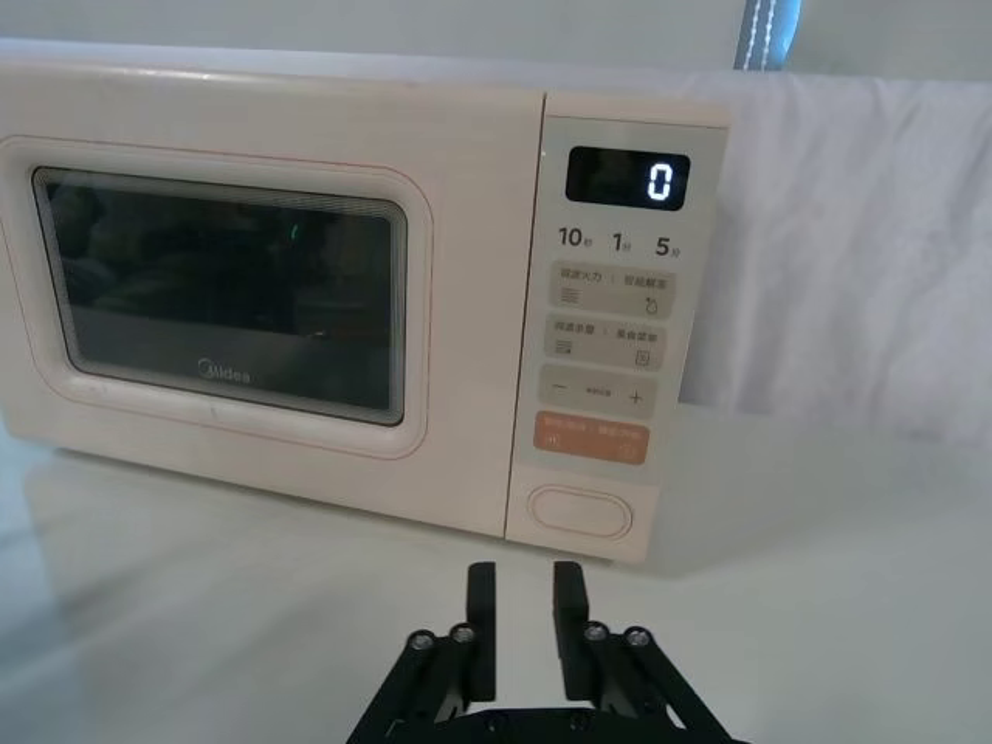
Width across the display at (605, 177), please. 2.3 cm
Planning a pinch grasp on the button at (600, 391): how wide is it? 2.2 cm
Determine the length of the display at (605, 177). 5.1 cm
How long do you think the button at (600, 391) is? 5.8 cm
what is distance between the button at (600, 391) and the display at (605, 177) 10.3 cm
